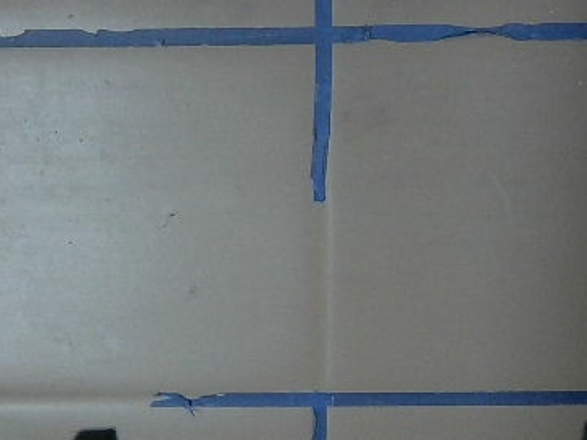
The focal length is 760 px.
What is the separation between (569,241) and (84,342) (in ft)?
1.049

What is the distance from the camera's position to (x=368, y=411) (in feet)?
1.712

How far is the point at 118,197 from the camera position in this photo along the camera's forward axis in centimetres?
47.4

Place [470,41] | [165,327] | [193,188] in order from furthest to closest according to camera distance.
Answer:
[165,327] > [193,188] > [470,41]

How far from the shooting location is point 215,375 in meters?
0.514

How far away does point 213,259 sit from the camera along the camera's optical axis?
0.487 meters

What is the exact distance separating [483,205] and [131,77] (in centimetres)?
22.9

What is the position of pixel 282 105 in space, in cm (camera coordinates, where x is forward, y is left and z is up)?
(45.4, 0.7, 6.9)

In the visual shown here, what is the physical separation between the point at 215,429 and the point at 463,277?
19.7 cm

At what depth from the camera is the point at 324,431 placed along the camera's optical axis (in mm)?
527

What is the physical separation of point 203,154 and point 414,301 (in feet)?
0.542

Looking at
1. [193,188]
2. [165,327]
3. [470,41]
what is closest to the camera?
[470,41]

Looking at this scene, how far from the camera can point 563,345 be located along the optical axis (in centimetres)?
50.5

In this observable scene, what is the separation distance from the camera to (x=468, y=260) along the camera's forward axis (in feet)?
1.596

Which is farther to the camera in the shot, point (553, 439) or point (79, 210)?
point (553, 439)

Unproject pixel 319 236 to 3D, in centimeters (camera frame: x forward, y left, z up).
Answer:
(48.2, -1.6, -1.0)

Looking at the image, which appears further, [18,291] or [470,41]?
[18,291]

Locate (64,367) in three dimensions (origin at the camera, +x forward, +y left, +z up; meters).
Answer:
(0.513, 0.152, -0.098)

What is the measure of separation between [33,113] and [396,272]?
24.6 centimetres

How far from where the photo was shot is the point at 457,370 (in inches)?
20.14

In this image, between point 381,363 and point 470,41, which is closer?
point 470,41

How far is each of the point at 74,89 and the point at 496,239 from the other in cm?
27.6

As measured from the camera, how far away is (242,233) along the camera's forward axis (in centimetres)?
48.1
